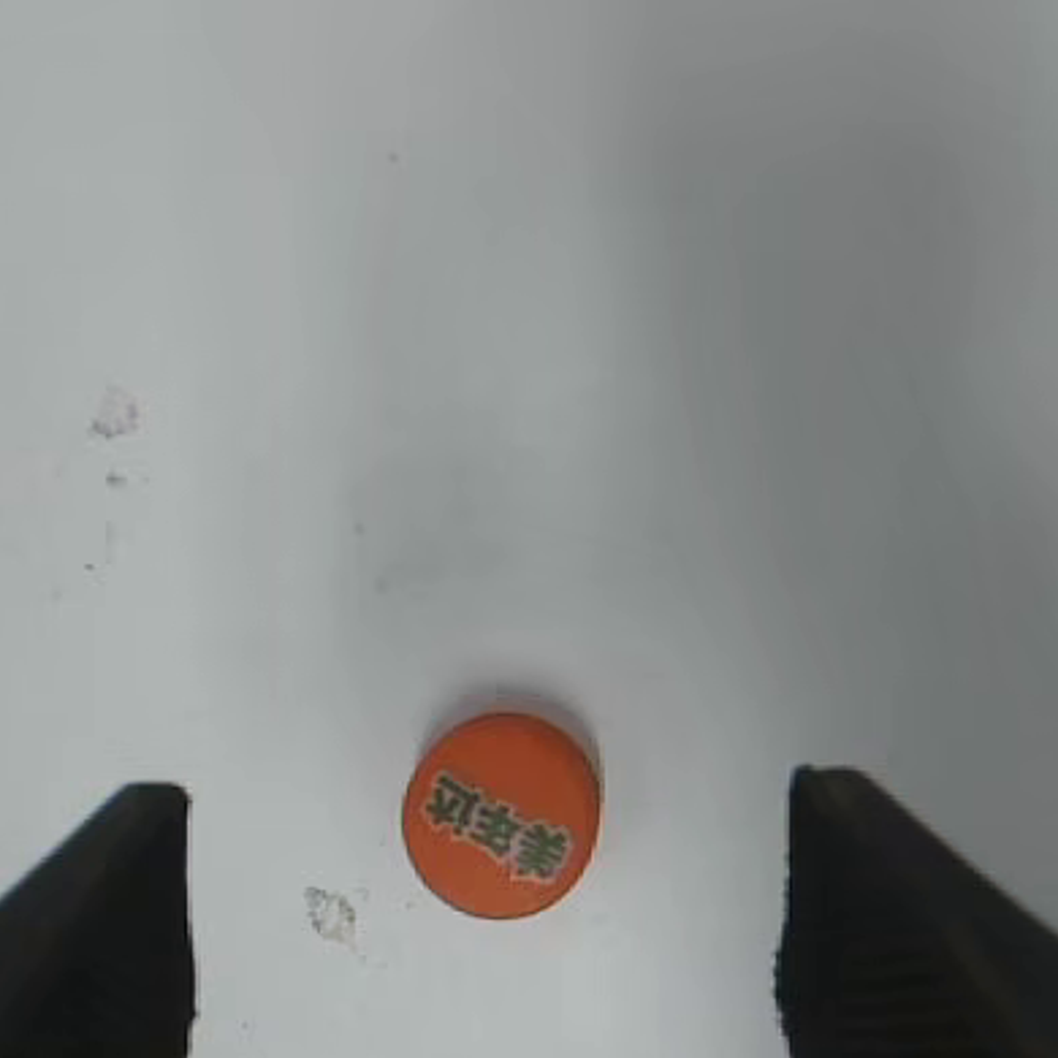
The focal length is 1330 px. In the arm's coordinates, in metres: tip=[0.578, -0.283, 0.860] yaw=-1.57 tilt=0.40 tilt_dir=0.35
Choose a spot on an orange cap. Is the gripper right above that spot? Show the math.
Orange cap: at (500, 820)
Spot straight below the gripper: (547, 756)
Offset right in the picture ≈ -0.007 m
Offset up in the picture ≈ -0.008 m
Picture right, in the arm's axes = (cos(yaw), sin(yaw)) = (cos(-1.57), sin(-1.57)) = (0.001, -1.000)
Picture up, in the arm's axes = (-sin(yaw), cos(yaw)) = (1.000, 0.001)
Move = offset right × picture right + offset up × picture up = -0.007 × (0.001, -1.000) + (-0.008) × (1.000, 0.001) = (-0.008, 0.007) m
Target = tip + move = (0.578, -0.283) + (-0.008, 0.007) = (0.570, -0.276) m
Length of the move = √((-0.008)² + 0.007²) = 0.011 m
Lined up (within 0.02 m)? 0.011 < 0.02, so yes
